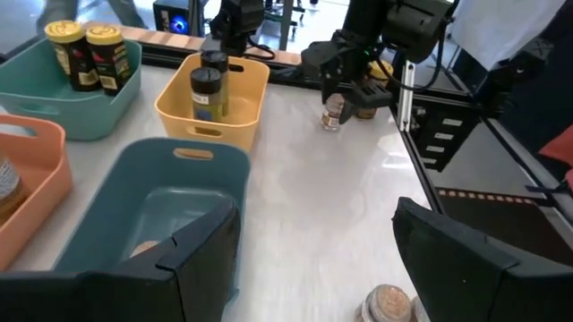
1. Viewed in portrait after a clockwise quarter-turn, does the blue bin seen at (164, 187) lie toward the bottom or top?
top
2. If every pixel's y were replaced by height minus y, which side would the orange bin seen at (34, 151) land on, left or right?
left
